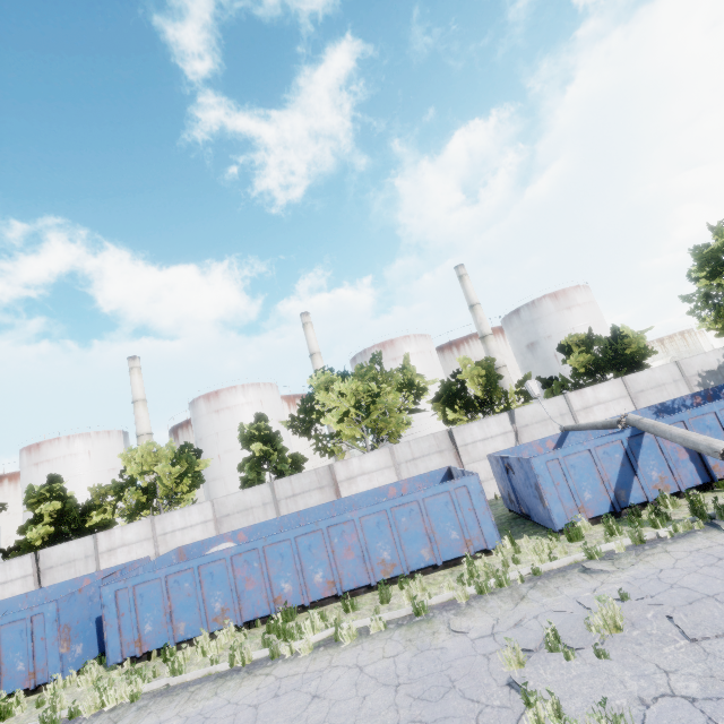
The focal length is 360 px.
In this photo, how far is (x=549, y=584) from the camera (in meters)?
8.00

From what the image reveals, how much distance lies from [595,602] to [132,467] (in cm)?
2255

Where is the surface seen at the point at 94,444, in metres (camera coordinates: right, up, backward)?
(-38.11, -11.68, -51.56)

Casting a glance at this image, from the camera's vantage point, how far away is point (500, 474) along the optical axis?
13984 millimetres

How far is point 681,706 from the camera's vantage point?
4.30 metres

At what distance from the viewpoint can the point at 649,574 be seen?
724 cm

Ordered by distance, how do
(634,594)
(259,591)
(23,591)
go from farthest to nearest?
(23,591) → (259,591) → (634,594)

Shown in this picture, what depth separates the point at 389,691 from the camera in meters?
6.07

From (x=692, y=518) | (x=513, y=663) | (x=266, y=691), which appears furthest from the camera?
(x=692, y=518)

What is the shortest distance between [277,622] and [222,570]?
96.8 inches

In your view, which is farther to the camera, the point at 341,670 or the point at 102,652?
the point at 102,652

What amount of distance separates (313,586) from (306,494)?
7.26 meters

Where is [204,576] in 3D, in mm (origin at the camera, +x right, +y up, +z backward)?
(-4659, -6329, -10688)

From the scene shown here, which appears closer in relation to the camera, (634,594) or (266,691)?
(634,594)

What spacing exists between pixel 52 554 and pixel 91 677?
36.2 feet

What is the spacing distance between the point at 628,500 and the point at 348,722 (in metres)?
9.44

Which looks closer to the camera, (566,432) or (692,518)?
(692,518)

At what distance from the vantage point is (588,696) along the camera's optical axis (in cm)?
479

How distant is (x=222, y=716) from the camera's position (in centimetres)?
675

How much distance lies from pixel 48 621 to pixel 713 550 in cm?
1707

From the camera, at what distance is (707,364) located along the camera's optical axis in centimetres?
1823

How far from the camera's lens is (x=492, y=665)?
5957 millimetres

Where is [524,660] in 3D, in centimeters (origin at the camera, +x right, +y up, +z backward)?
(263, -483, -587)
